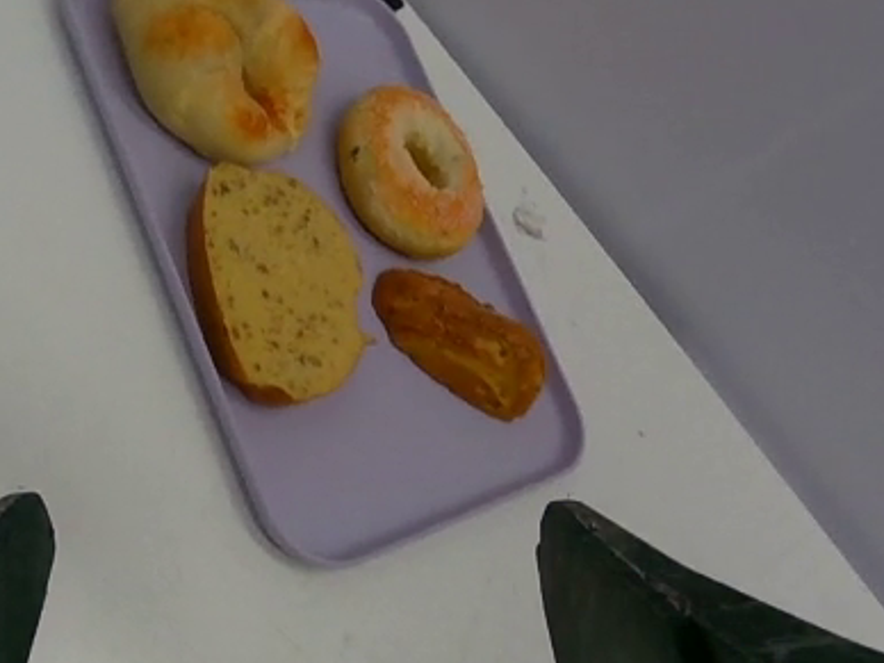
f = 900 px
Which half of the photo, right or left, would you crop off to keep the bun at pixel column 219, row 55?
right
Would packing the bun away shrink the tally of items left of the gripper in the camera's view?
yes
